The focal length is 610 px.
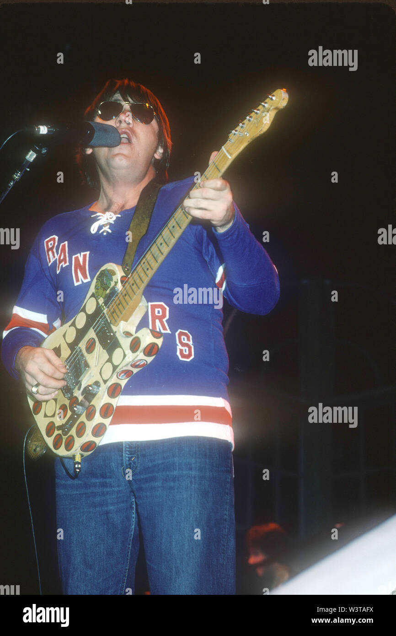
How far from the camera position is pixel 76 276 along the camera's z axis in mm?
1798

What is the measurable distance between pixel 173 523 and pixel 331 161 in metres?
1.21

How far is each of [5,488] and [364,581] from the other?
114 centimetres

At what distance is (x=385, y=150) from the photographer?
6.49 ft

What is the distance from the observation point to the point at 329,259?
1.93m

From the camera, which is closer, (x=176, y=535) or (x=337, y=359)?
(x=176, y=535)

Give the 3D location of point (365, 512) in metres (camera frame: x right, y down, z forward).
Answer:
(0.50, 0.59, 1.83)

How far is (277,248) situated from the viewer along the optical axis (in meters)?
1.93

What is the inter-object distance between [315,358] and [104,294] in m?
0.69

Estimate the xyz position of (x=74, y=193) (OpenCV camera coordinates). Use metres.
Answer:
(-0.41, -0.41, 1.99)

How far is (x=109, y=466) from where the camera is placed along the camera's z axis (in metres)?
1.63

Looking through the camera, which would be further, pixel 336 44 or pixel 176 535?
pixel 336 44

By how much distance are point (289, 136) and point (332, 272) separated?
0.46 m

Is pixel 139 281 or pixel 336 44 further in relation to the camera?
pixel 336 44

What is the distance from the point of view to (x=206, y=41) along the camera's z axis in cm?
204

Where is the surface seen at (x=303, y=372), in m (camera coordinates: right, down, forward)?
(0.33, 0.17, 1.91)

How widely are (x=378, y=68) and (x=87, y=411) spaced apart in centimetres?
145

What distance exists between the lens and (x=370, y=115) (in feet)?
6.51

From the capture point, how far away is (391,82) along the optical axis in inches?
78.9

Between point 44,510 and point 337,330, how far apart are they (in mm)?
1060

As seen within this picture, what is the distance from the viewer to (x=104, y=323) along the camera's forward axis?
5.50ft
